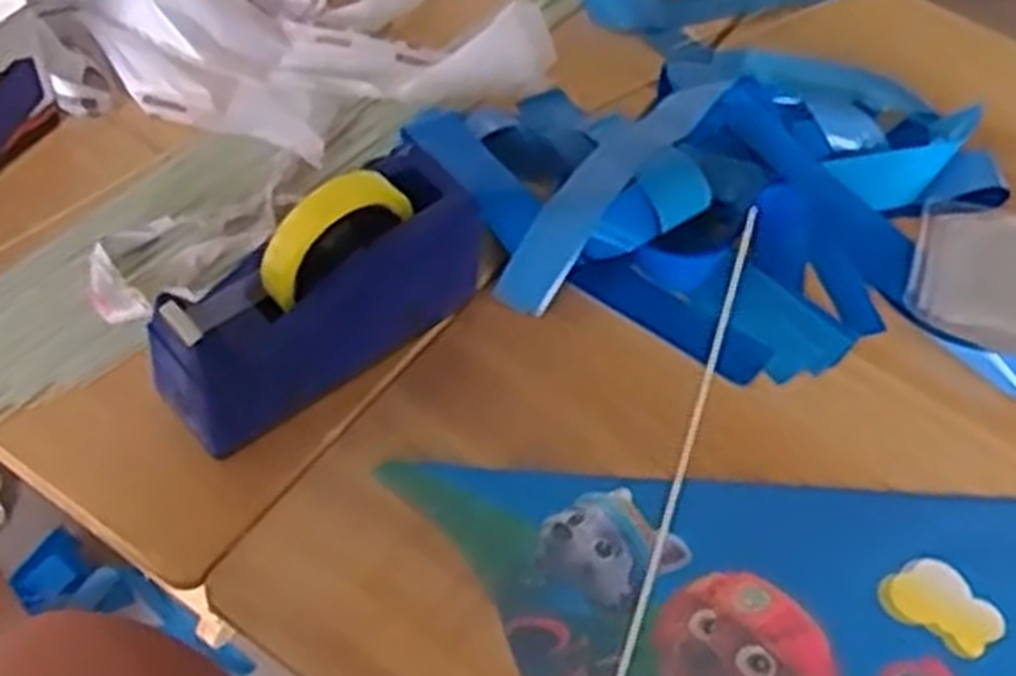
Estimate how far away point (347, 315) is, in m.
0.681
